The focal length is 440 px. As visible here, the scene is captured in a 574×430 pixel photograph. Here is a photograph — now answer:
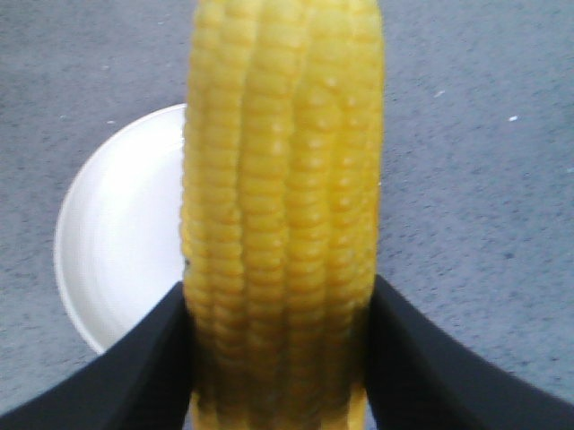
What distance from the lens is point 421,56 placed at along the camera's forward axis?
374 millimetres

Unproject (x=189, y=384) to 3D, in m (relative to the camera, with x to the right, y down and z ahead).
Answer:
(-0.015, 0.033, 0.077)

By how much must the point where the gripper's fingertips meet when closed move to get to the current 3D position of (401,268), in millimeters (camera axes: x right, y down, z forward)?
(86, 20, 188)

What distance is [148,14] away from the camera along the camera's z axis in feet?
1.32

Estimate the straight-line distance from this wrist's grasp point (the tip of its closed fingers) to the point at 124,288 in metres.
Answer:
0.21

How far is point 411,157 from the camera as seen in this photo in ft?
1.11

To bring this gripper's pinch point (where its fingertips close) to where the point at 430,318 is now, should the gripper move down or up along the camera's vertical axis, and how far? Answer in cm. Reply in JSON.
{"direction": "down", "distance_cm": 5.1}

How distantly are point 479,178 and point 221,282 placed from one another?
0.948ft

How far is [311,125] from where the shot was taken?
3.43 inches

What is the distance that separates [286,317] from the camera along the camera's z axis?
0.307ft

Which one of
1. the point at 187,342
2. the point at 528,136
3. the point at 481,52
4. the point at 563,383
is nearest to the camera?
the point at 187,342

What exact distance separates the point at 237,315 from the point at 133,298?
22.8cm

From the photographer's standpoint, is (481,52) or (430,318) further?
(481,52)

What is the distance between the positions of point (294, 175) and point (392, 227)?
246 mm

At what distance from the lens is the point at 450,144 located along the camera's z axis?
0.34 meters

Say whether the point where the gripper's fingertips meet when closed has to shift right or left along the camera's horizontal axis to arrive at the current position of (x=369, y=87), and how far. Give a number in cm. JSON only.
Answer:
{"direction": "right", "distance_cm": 1.9}

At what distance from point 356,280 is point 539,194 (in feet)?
0.94

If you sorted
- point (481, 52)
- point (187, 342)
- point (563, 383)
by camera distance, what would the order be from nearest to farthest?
point (187, 342)
point (563, 383)
point (481, 52)

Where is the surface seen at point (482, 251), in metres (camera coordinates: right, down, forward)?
(0.143, 0.038, 0.311)

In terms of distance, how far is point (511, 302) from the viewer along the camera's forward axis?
0.976 feet

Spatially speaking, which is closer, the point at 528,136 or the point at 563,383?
the point at 563,383

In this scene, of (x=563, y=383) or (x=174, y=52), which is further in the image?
(x=174, y=52)

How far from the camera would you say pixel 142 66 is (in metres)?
0.38

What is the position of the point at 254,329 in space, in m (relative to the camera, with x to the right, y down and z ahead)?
(-0.005, 0.028, 0.094)

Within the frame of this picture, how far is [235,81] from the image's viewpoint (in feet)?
0.29

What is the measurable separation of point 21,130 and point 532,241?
39.8cm

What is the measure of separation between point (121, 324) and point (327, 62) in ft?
0.85
